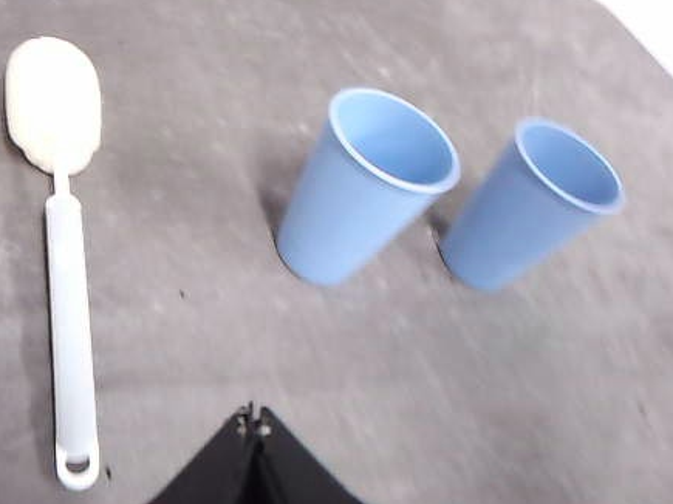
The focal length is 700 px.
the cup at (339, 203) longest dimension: 12.1 cm
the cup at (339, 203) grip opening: 6.8 cm
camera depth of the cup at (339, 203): 40.0 cm
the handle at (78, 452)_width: 1.8 cm
